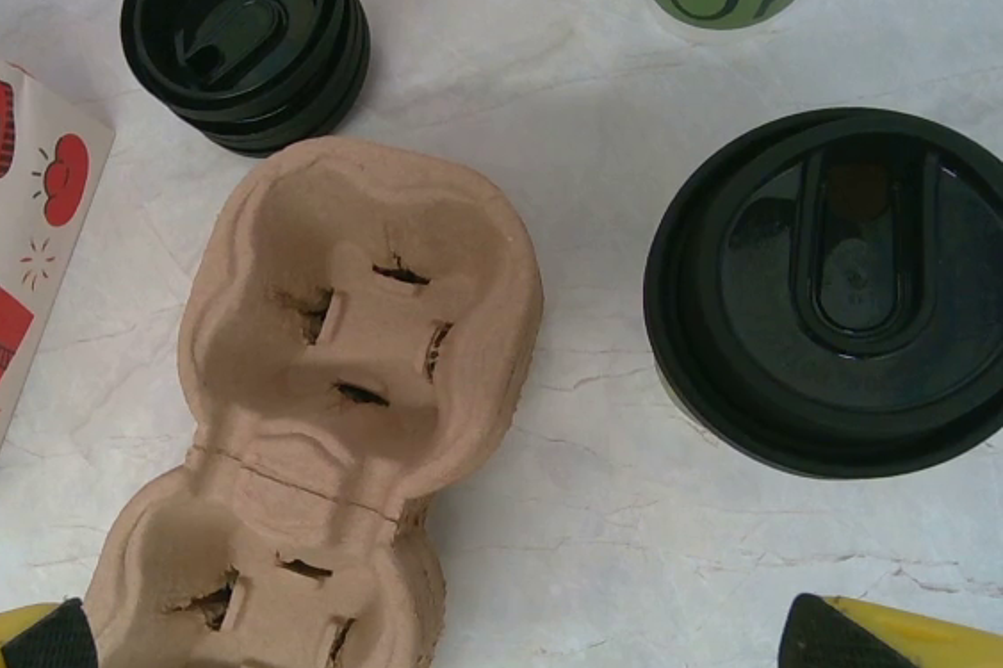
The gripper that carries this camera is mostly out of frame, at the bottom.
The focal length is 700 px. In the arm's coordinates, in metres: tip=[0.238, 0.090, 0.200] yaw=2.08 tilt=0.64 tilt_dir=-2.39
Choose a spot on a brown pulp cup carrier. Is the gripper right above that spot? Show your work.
Brown pulp cup carrier: pixel (344, 478)
Where the gripper would land: (517, 535)
Error right in the picture ≈ -0.044 m
Error up in the picture ≈ 0.021 m
Picture right, in the arm's axes = (cos(yaw), sin(yaw)) = (cos(2.08), sin(2.08)) = (-0.487, 0.873)
Picture up, in the arm's axes = (-sin(yaw), cos(yaw)) = (-0.873, -0.487)
Move = error right * picture right + error up * picture up = -0.044 * (-0.487, 0.873) + 0.021 * (-0.873, -0.487) = (0.003, -0.049) m
New position = tip + move = (0.238, 0.090) + (0.003, -0.049) = (0.241, 0.041) m
Length of the move = sqrt(0.003^2 + (-0.049)^2) = 0.049 m
Lined up (within 0.02 m)? 0.049 >= 0.02, so no
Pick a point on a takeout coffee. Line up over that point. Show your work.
Takeout coffee: pixel (834, 291)
Where the gripper would land: (517, 535)
Error right in the picture ≈ 0.080 m
Error up in the picture ≈ 0.061 m
Picture right, in the arm's axes = (cos(yaw), sin(yaw)) = (cos(2.08), sin(2.08)) = (-0.487, 0.873)
Picture up, in the arm's axes = (-sin(yaw), cos(yaw)) = (-0.873, -0.487)
Move = error right * picture right + error up * picture up = 0.080 * (-0.487, 0.873) + 0.061 * (-0.873, -0.487) = (-0.092, 0.040) m
New position = tip + move = (0.238, 0.090) + (-0.092, 0.040) = (0.146, 0.130) m
Length of the move = sqrt((-0.092)^2 + 0.040^2) = 0.100 m
Lined up to begin with (within 0.02 m)? 0.100 >= 0.02, so no
